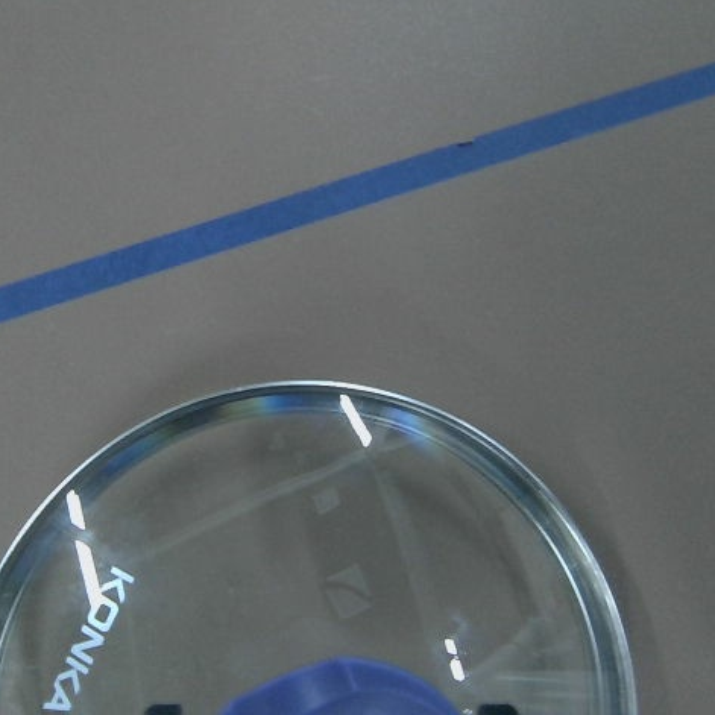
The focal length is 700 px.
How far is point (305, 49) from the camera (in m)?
0.22
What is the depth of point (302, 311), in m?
0.21
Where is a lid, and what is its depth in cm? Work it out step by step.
Pixel: (302, 547)
Endpoints: (11, 548), (586, 548)
Apparent size = 586 − 11 = 575 px
Actual size ≈ 16.0 cm
Distance = focal length × actual size / apparent size = 700 × 16.0 / 575 = 19.5 cm
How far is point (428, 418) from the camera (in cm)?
20.1
